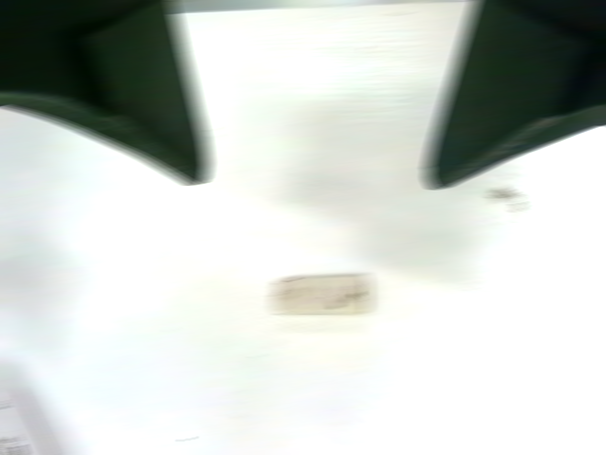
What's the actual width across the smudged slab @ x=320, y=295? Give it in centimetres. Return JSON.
{"answer_cm": 2.1}
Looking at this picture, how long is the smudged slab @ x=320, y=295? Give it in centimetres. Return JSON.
{"answer_cm": 5.4}
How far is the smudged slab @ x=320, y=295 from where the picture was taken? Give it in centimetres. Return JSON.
{"answer_cm": 21.0}
